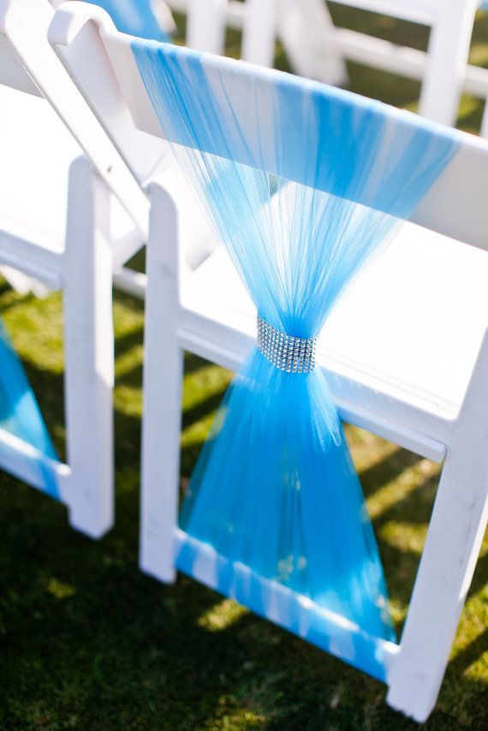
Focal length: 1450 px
Q: Let me know the depth of the rhinestone buckle located at (x=286, y=349).
A: 151 cm
Q: Could you check which is nearer to the camera, the chair leg located at (x=160, y=392) or the blue fabric over chair back located at (x=294, y=274)?
A: the blue fabric over chair back
Q: how far apart the blue fabric over chair back located at (x=294, y=274) and the rhinestone buckle located at (x=286, y=349)
A: 10 cm
Q: How far back from the lens is the spot at (x=224, y=284)?
A: 164 cm
Q: Which of the two, the spot at (x=354, y=257) or the spot at (x=241, y=502), is further from the camera?
A: the spot at (x=241, y=502)
Q: How far is the spot at (x=253, y=361) from where the picture was taken?
A: 156 cm
Q: What distance is there between the chair leg located at (x=160, y=392) and the spot at (x=241, y=502)?
A: 16 cm
Q: What's the 3D distance the spot at (x=224, y=284) to the spot at (x=354, y=257)?
A: 27 cm
